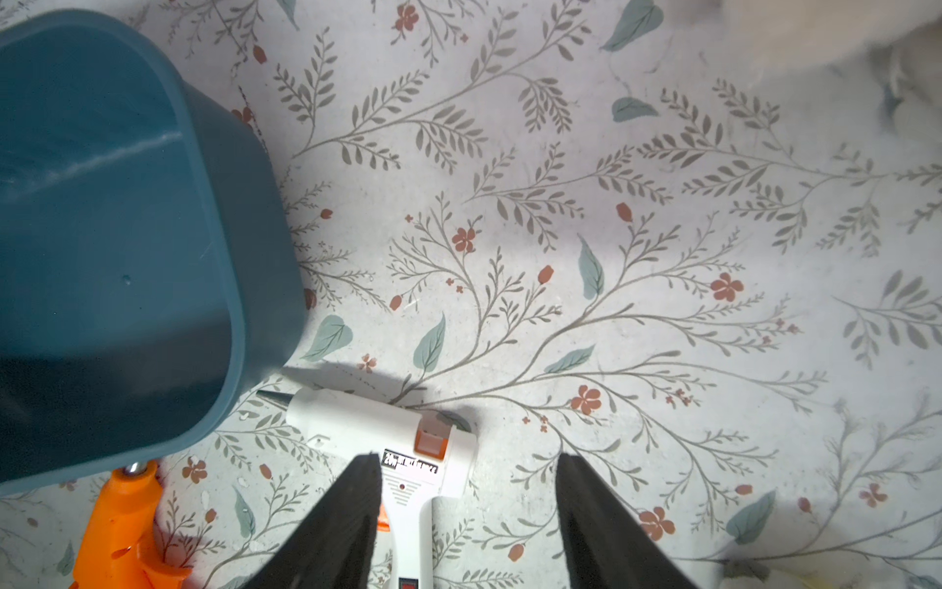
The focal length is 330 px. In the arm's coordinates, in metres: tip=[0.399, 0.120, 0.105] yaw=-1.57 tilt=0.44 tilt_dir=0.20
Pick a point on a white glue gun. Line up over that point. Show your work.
White glue gun: pixel (427, 452)
Where the gripper would land: (484, 378)
Gap right in the picture ~ -0.029 m
Gap up in the picture ~ -0.032 m
Picture right, in the arm's axes = (cos(yaw), sin(yaw)) = (cos(-1.57), sin(-1.57)) = (0.001, -1.000)
Picture up, in the arm's axes = (-sin(yaw), cos(yaw)) = (1.000, 0.001)
Move = gap right * picture right + gap up * picture up = -0.029 * (0.001, -1.000) + (-0.032) * (1.000, 0.001) = (-0.032, 0.029) m
New position = tip + move = (0.399, 0.120) + (-0.032, 0.029) = (0.367, 0.149) m
Length of the move = sqrt((-0.032)**2 + 0.029**2) = 0.043 m
Already lined up (within 0.02 m)? 0.043 >= 0.02, so no
